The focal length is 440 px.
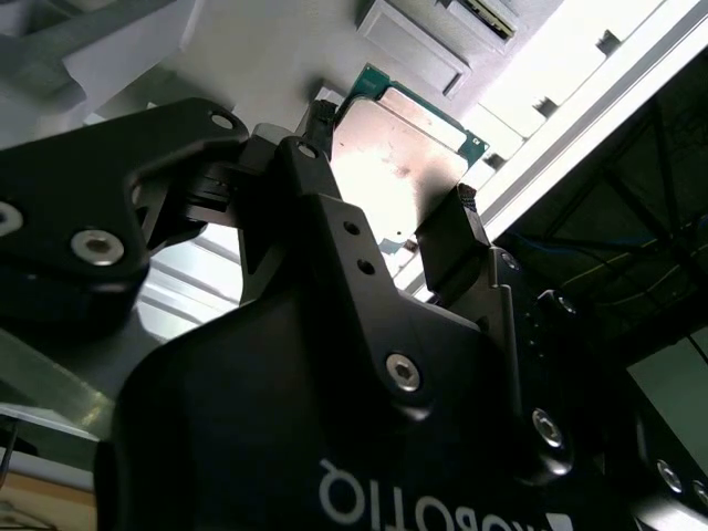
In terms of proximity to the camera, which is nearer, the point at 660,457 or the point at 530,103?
the point at 660,457

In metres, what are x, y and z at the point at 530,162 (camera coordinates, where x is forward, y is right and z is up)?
(0.263, 0.108, 0.061)

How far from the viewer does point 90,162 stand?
75mm

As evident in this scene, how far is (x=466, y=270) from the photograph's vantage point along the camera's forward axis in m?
0.136

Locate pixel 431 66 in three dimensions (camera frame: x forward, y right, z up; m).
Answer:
(0.215, 0.040, 0.097)

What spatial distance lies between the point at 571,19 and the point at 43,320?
0.832ft

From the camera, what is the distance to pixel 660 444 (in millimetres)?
95

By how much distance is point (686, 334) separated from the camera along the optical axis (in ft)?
3.426

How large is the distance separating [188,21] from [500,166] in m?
0.189

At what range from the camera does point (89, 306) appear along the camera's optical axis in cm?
6.0

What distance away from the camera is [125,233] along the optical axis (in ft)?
0.221

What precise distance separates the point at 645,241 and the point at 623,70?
1.248 m

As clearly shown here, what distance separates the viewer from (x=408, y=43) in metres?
0.209

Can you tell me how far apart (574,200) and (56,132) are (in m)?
1.256

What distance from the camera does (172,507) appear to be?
48 mm

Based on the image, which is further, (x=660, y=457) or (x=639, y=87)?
(x=639, y=87)

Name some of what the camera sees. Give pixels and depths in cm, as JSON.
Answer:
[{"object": "cpu", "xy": [404, 138], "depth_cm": 13.9}]

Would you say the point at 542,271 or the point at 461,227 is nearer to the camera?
the point at 461,227
